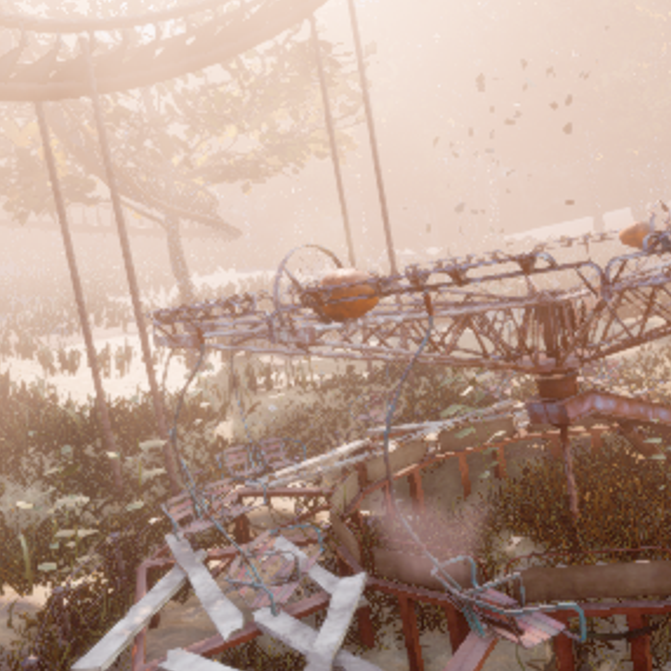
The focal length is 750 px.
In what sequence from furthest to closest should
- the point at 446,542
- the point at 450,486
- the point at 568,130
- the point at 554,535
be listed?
the point at 568,130 → the point at 450,486 → the point at 446,542 → the point at 554,535

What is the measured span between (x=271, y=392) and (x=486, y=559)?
51.1ft

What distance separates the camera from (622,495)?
1089 centimetres

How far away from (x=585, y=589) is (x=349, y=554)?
325 cm

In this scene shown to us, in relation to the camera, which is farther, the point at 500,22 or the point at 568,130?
the point at 500,22

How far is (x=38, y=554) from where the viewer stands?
44.9 feet

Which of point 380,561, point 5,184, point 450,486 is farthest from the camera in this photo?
point 5,184

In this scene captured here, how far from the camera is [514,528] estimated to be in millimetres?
10562

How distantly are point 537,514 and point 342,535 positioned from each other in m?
2.88

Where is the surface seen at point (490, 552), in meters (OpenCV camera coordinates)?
(2.10, 2.92, 9.88)

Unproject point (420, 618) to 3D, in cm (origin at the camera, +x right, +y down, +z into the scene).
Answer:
(113, 372, 969)

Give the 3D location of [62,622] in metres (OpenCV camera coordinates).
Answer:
(-3.44, 3.68, 9.62)

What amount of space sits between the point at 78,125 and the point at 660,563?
74.8ft

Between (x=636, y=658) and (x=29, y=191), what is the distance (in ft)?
95.5

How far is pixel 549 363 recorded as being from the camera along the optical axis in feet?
30.8

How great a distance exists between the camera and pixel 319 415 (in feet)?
67.5

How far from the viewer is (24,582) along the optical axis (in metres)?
12.8

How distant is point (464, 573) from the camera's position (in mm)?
7379

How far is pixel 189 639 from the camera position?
9683mm

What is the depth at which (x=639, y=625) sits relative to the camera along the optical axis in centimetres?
672

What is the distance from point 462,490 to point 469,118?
66139 mm

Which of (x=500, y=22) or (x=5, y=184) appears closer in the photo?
(x=5, y=184)
